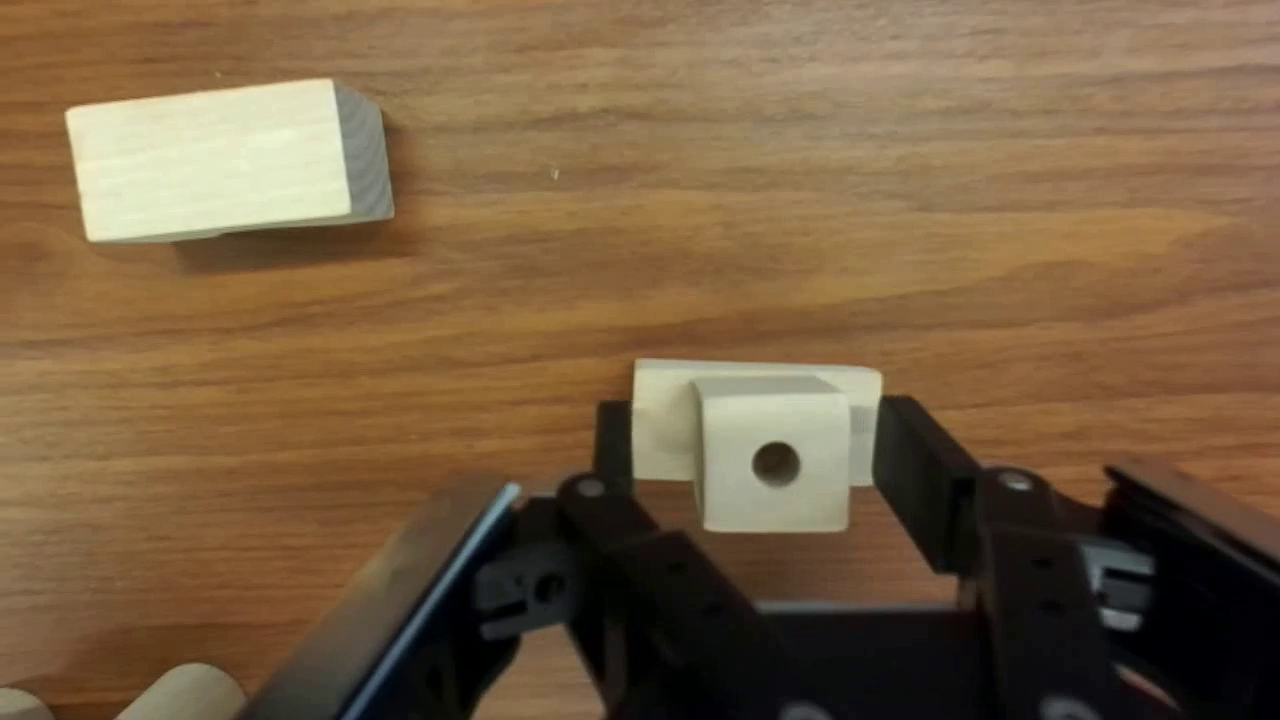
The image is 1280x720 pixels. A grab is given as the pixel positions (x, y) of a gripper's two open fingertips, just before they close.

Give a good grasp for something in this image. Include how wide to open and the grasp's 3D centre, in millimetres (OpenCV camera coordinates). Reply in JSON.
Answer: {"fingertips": [[237, 62], [273, 276]], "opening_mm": 54, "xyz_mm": [-98, -49, 187]}

